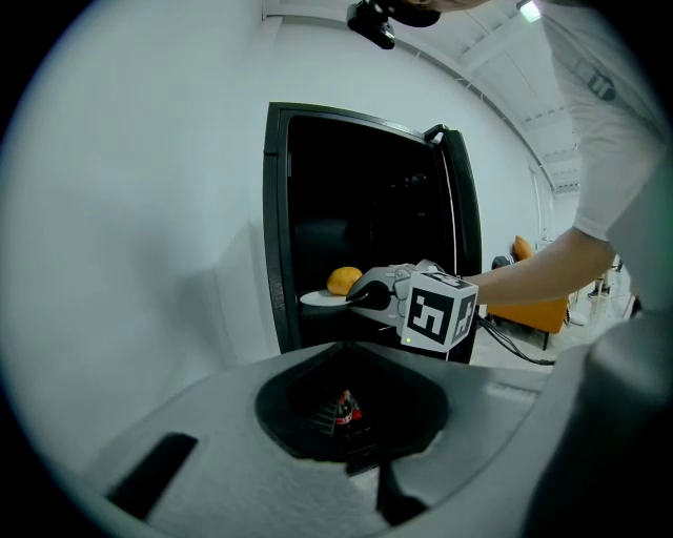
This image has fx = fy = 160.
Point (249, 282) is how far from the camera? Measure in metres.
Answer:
It's about 0.493 m away.
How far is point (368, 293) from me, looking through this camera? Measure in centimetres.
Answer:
The camera is 27.3 cm from point (368, 293).
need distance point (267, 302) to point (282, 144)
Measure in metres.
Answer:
That's roughly 0.465 m.
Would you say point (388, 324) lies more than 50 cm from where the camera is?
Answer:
No.
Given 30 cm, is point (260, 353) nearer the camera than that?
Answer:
No.
